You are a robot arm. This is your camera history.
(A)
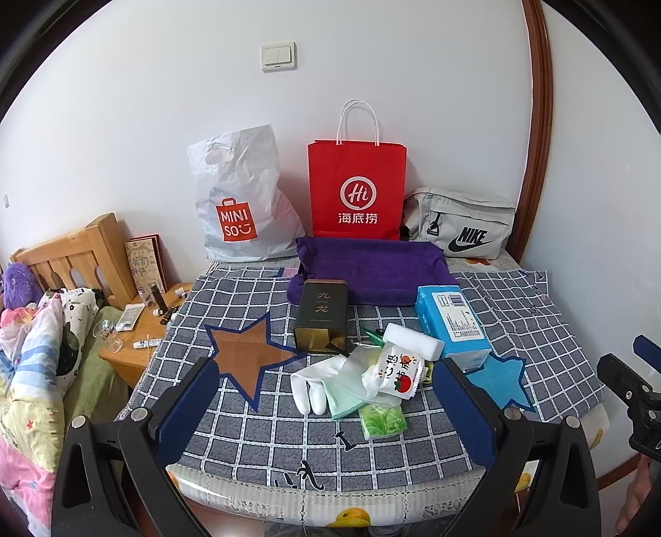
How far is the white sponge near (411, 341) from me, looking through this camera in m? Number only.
0.325
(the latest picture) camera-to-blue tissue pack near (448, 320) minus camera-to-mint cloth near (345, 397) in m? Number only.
0.070
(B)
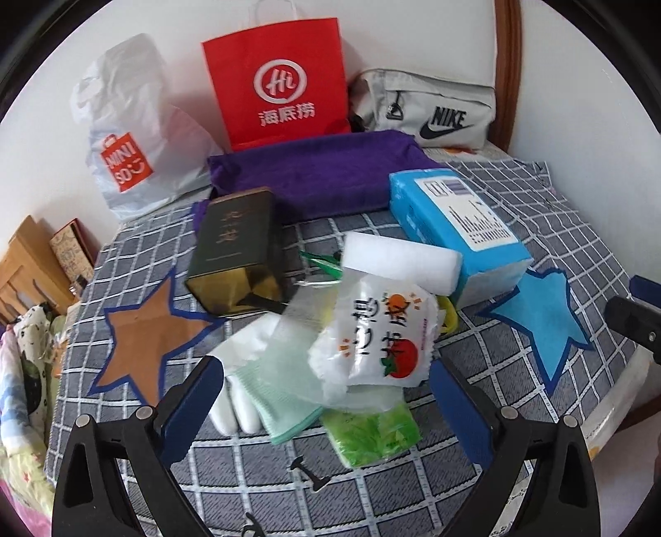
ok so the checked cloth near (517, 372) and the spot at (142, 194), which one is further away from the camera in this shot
spot at (142, 194)
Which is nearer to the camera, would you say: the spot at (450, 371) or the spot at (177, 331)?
spot at (450, 371)
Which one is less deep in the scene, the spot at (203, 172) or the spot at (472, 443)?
spot at (472, 443)
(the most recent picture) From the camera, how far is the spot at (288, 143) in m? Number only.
0.406
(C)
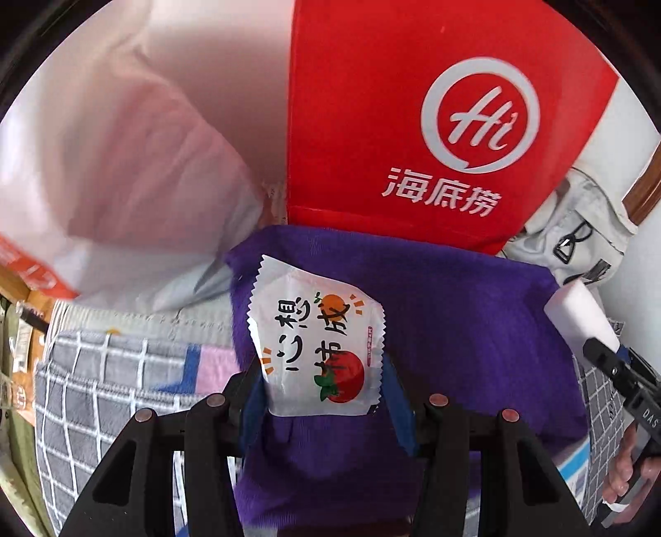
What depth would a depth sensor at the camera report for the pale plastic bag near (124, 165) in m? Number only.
0.070
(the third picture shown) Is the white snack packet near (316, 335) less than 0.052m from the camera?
No.
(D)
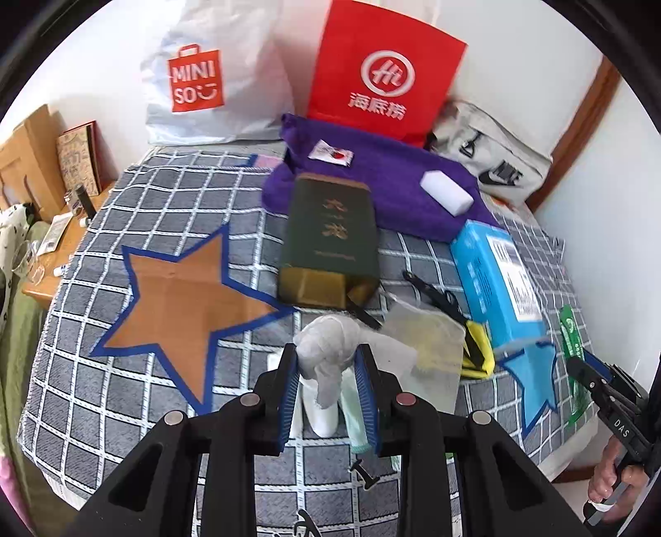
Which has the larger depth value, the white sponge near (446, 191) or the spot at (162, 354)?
white sponge near (446, 191)
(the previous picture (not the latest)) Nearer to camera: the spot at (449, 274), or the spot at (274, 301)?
spot at (274, 301)
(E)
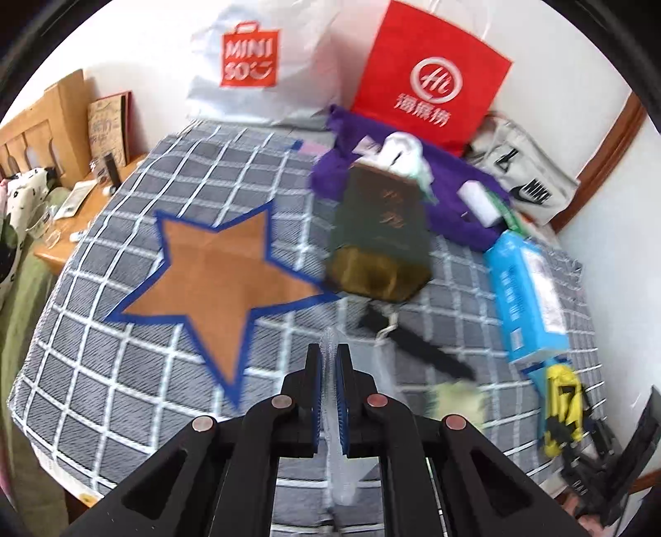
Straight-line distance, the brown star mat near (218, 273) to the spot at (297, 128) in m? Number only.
0.294
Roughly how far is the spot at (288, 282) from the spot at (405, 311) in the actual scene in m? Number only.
0.110
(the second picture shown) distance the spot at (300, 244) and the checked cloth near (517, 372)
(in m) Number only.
0.258
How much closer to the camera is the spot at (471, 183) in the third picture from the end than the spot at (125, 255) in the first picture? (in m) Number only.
0.578
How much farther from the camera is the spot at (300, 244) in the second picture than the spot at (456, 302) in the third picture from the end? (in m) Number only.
0.063
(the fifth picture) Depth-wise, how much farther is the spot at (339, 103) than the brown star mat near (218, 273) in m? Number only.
0.149
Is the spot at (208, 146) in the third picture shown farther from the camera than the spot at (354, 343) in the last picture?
No.
